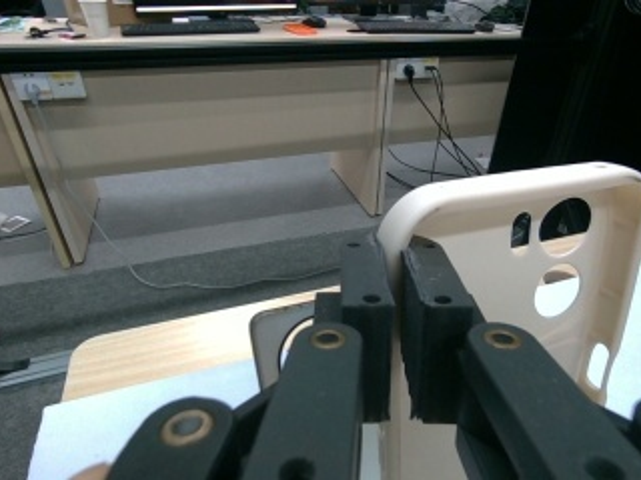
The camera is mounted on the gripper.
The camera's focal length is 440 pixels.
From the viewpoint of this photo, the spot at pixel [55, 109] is 1.4 m away.
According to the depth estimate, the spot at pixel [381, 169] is 1.8 m from the camera.
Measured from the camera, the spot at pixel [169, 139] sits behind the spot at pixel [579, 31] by 0.3 m.
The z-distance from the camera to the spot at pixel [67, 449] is 0.3 m.
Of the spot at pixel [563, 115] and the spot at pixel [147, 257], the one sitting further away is the spot at pixel [147, 257].
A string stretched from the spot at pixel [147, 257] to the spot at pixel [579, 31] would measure 1.7 m.
